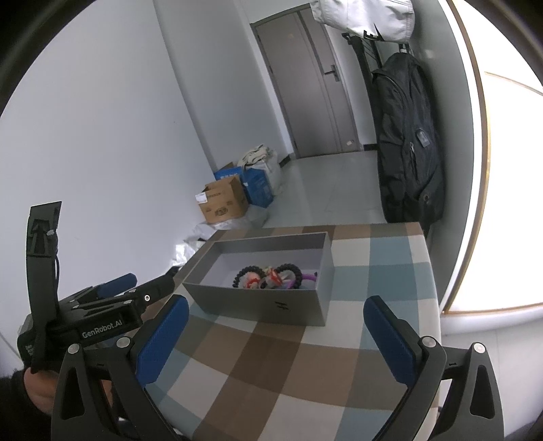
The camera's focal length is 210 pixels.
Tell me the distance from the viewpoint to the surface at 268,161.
~1.548 m.
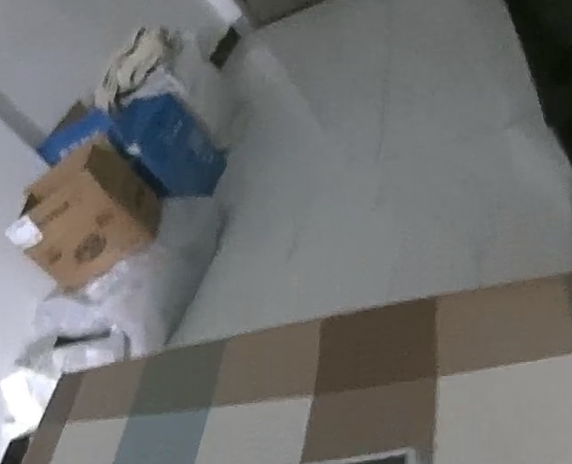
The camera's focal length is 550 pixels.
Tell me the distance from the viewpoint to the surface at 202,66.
~1.523 m.
